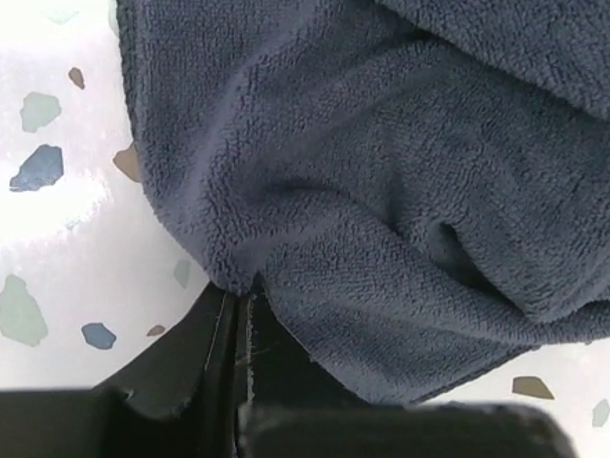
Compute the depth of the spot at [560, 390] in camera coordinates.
19.3 cm
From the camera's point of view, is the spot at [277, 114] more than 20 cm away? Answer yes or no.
No
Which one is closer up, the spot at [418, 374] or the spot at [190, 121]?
The spot at [190, 121]
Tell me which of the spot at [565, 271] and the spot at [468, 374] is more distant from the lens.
The spot at [468, 374]
